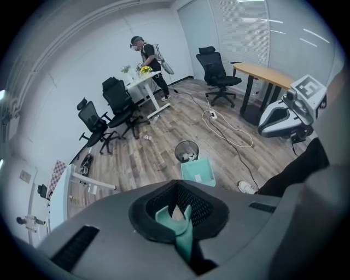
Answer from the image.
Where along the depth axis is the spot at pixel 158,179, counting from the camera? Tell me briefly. Around 92.9cm.
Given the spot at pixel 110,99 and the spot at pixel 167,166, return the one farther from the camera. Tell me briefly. the spot at pixel 110,99
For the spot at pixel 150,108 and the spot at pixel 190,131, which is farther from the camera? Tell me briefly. The spot at pixel 150,108 is the farther one.
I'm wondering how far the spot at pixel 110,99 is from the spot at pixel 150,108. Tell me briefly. Approximately 92.6cm.
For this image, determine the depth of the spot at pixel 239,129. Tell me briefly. 100.9cm, roughly.
